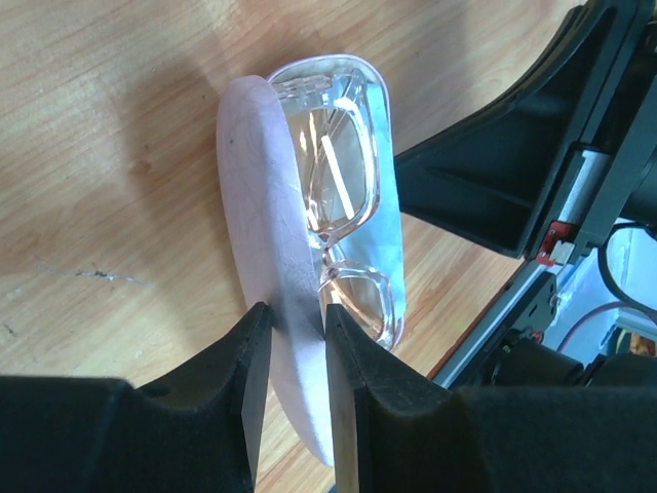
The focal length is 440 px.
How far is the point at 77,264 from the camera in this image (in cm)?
15.4

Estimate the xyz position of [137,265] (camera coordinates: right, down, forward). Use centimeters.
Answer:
(-7.6, 0.7, 16.9)

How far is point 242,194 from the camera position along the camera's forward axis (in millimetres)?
142

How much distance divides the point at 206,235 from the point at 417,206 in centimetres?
9.9

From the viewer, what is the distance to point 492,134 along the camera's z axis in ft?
0.623

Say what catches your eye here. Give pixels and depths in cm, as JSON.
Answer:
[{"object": "sunglasses", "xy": [350, 195], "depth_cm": 18.2}]

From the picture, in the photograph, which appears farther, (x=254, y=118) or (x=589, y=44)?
(x=589, y=44)

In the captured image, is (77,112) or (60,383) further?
(77,112)

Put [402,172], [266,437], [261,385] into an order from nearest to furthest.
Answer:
1. [261,385]
2. [402,172]
3. [266,437]

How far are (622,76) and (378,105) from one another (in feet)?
0.278

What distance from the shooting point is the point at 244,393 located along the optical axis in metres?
0.078

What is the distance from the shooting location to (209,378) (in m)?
0.079

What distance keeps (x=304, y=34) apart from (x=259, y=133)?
8.3cm

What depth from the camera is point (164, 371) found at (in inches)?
7.57

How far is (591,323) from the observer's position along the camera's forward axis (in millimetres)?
593

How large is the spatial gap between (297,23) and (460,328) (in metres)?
0.273

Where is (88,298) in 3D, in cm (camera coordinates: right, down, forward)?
(-9.0, 1.9, 16.0)

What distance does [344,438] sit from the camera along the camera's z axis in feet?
0.274
